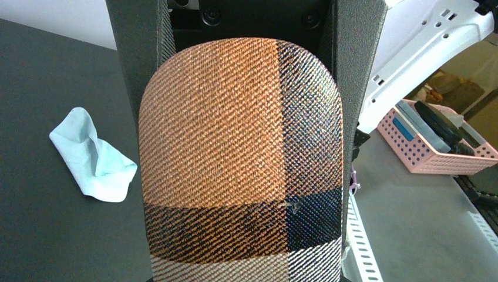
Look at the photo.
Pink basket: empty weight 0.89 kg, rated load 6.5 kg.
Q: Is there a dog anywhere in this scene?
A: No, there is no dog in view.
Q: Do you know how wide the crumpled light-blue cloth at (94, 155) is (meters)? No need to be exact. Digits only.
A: 0.07
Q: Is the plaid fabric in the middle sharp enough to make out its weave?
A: Yes, the weave is clear
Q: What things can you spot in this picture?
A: Plaid fabric, a crumpled pale cloth, a pink basket holding items, white perforated metal pieces, dark gripper parts
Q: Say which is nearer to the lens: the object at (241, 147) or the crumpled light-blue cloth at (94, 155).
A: object at (241, 147)
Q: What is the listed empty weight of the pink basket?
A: 0.89 kg
